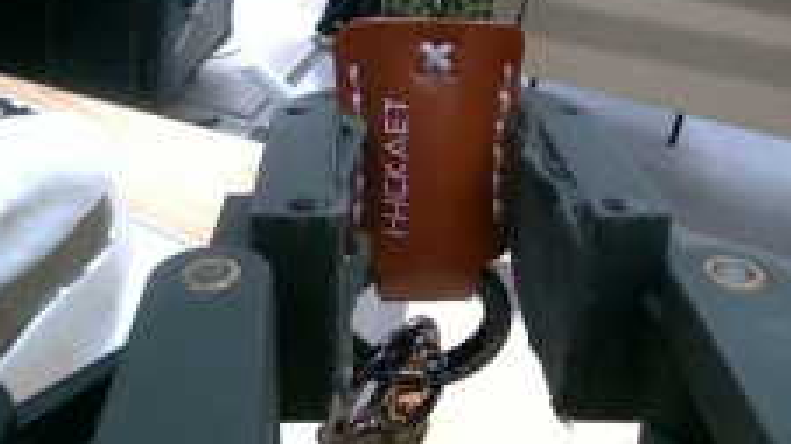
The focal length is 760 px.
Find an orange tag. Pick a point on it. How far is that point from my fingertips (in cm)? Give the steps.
Where the fingertips would meet: pixel (426, 159), depth ≈ 11.2 cm
Orange tag: pixel (425, 71), depth ≈ 9.1 cm
Forward = object depth - fingertip depth = 9.1 - 11.2 = -2.1 cm
Right of the fingertips ≈ -0.2 cm
Down from the fingertips ≈ -1.2 cm
Straight-line distance = √(forward² + right² + down²) = √((-2.1)² + (-0.2)² + (-1.2)²) = 2.4 cm
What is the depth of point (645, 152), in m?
2.056
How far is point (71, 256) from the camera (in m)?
0.244
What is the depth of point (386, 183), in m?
0.094
